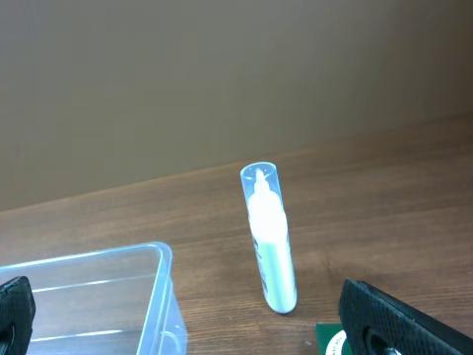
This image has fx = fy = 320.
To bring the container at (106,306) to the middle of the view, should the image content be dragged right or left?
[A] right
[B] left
[A] right
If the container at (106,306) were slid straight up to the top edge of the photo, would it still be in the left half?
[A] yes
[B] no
[A] yes
